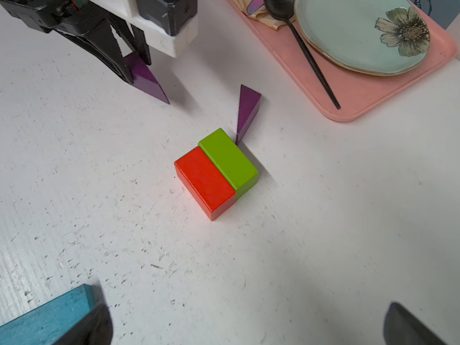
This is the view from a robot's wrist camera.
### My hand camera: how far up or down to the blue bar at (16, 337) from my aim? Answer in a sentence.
The vertical component of the blue bar at (16, 337)'s offset from the gripper axis, in the wrist image, is 10.9 cm down.

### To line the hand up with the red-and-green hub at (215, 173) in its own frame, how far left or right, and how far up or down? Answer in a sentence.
To center the red-and-green hub at (215, 173) on the tool axis, the gripper moves 3.4 cm left and 3.6 cm down.

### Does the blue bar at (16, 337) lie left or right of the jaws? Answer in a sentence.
To line up with the blue bar at (16, 337), the gripper must shift left.

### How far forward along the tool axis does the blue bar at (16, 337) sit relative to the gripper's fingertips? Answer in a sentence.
Looking down the gripper's axis, the fingertips are behind the blue bar at (16, 337) by 6.1 cm.

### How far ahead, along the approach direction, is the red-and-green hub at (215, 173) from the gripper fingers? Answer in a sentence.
Only counting the approach direction, the red-and-green hub at (215, 173) is forward of the fingertip plane by 16.3 cm.

